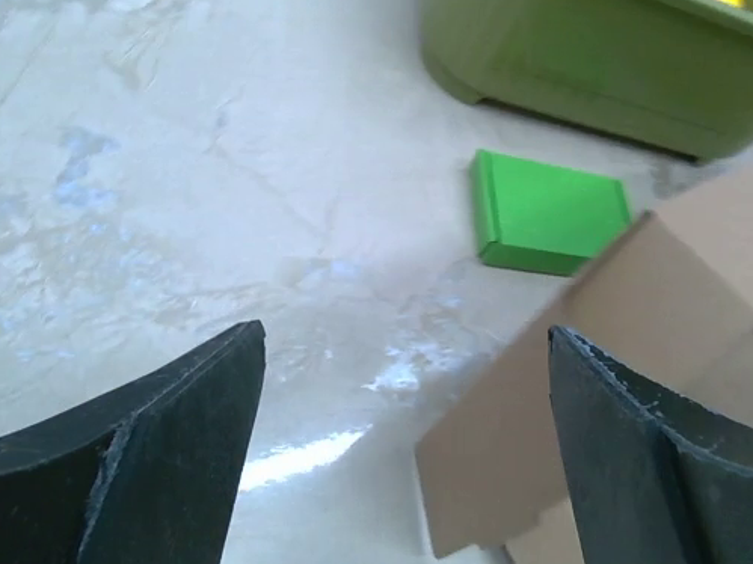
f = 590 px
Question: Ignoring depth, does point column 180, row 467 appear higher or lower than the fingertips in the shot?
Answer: lower

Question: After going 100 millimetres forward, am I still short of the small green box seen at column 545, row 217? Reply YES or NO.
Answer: YES

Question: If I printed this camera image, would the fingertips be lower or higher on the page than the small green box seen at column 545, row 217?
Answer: lower

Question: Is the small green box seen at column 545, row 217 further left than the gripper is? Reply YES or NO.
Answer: NO

